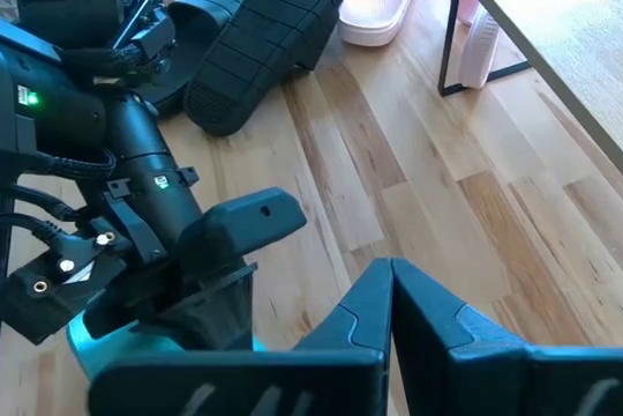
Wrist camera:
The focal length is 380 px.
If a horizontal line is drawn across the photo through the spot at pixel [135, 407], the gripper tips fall above it.
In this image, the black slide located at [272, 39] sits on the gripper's left.
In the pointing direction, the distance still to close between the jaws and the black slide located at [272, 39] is 0.359 m.
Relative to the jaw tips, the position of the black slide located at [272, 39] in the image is higher.
